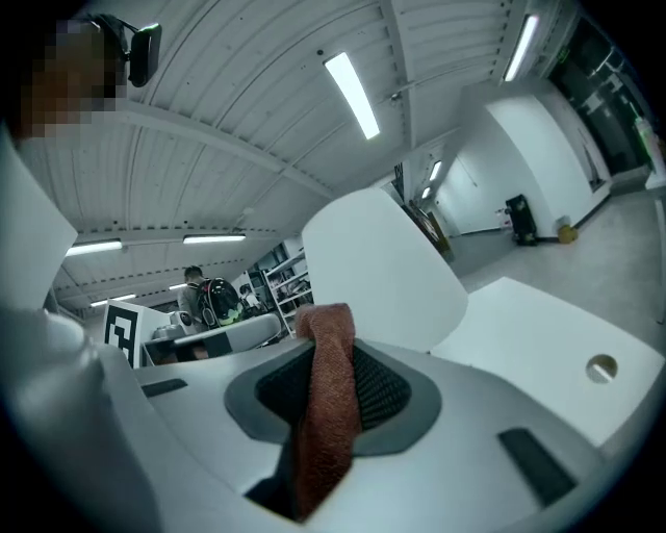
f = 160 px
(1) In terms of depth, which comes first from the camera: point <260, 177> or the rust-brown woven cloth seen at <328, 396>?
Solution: rust-brown woven cloth seen at <328, 396>
